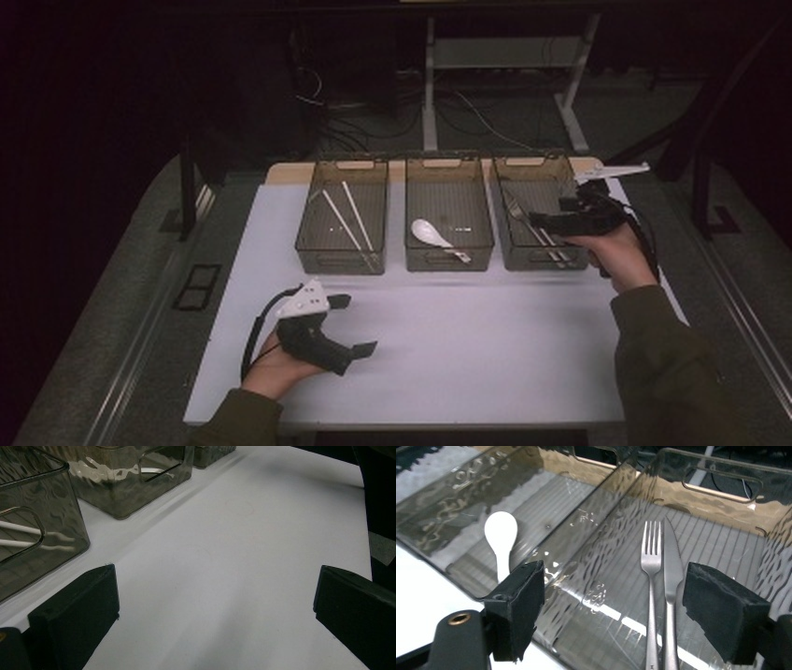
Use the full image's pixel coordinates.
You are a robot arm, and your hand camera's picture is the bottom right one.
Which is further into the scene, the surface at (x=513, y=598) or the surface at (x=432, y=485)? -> the surface at (x=432, y=485)
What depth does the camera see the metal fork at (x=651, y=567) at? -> 0.235 m
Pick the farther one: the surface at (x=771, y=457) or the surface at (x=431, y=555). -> the surface at (x=771, y=457)
